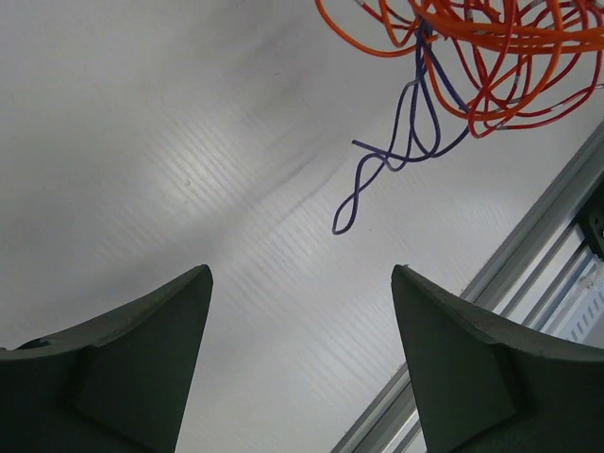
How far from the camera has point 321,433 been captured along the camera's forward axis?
0.890 ft

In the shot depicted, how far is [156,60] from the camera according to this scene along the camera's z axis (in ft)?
0.657

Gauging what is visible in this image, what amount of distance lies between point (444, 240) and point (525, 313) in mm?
127

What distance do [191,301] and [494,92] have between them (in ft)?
0.970

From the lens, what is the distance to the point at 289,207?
9.33 inches

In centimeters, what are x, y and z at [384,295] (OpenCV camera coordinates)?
(6.9, 4.5, 27.4)

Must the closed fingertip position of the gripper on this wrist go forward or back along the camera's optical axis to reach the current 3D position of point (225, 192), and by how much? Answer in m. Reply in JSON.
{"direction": "forward", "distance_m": 0.072}

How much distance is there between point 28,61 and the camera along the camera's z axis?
0.181 metres

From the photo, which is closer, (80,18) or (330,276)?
(80,18)

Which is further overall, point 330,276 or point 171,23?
point 330,276

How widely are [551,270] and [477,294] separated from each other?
97mm

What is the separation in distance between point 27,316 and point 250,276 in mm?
118

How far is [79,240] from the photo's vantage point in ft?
0.646

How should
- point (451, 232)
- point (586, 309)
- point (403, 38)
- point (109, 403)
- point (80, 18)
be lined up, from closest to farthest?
point (109, 403) → point (80, 18) → point (403, 38) → point (451, 232) → point (586, 309)

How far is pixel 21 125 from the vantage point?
0.598 feet

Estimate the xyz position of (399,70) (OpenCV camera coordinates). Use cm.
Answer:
(7.6, -11.4, 25.4)

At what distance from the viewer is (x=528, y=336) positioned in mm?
77

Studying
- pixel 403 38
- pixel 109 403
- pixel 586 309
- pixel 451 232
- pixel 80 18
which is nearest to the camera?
pixel 109 403

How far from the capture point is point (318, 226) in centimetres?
24.6

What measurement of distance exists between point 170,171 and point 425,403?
170 mm

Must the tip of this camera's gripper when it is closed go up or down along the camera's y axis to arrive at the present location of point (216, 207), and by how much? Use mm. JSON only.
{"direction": "up", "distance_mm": 33}

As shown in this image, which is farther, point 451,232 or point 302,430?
point 451,232

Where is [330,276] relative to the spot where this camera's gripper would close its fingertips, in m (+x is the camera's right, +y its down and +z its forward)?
(0.029, 0.011, 0.105)

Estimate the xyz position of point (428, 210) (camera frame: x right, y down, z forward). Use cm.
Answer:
(10.5, -1.8, 27.9)

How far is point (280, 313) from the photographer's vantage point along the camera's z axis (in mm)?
245

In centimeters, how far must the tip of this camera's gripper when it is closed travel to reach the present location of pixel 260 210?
8.9

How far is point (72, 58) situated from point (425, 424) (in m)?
0.224
